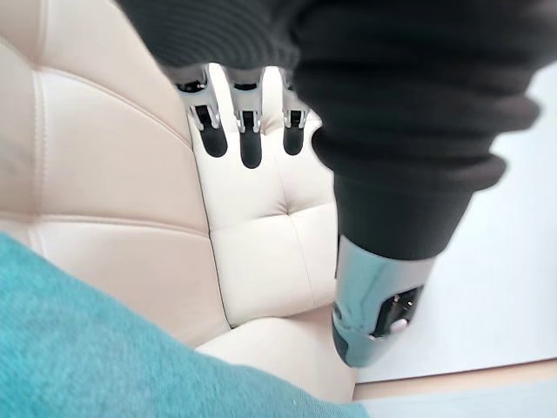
Please tell me the depth of the spot at 193,79 as seen from the camera. Report lengths in inches. Tell me briefly.
Close to 4.7 inches.
From where this photo was taken, how far away is the spot at 126,314? Report lengths in inches. Tell me briefly.
Roughly 3.9 inches from the viewpoint.
As seen in the photo, which lies farther from the camera: the spot at 470,156 or the spot at 277,282? Answer in a sentence.
The spot at 277,282 is farther.
